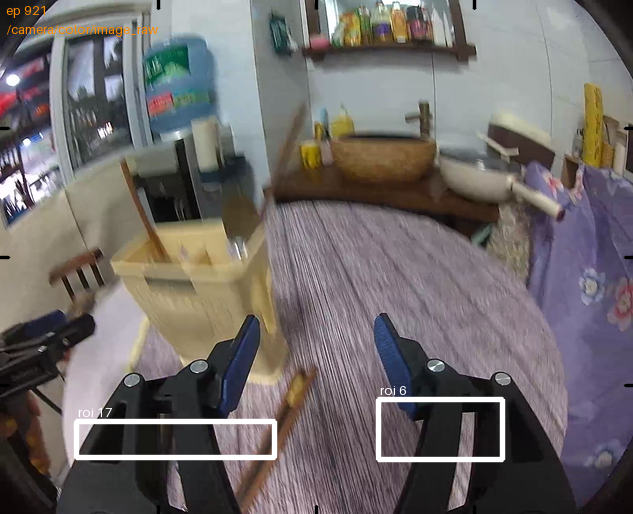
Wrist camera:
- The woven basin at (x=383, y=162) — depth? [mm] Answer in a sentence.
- Seen from the camera, the woven basin at (x=383, y=162) lies at a depth of 652 millimetres.
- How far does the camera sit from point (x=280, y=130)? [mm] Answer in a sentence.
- The estimated depth of point (x=280, y=130) from the camera is 861 millimetres.
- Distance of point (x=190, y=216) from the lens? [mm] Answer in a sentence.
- In this image, the depth of point (x=190, y=216) is roughly 777 millimetres.
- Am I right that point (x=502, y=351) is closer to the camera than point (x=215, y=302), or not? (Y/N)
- N
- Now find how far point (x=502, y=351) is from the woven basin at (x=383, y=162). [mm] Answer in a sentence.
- The 3D distance between the woven basin at (x=383, y=162) and point (x=502, y=351) comes to 586 millimetres.
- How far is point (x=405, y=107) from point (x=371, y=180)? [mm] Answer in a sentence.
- The distance separating point (x=405, y=107) and point (x=371, y=180) is roughly 478 millimetres.
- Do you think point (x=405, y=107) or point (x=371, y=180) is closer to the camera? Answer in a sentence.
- Of point (x=405, y=107) and point (x=371, y=180), nearest the camera position is point (x=371, y=180).
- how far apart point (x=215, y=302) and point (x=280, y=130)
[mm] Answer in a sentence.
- The direct distance between point (x=215, y=302) and point (x=280, y=130) works out to 879 millimetres.
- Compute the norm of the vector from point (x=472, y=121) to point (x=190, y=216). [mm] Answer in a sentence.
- A string stretched from point (x=472, y=121) to point (x=190, y=216) would measure 1192 millimetres.
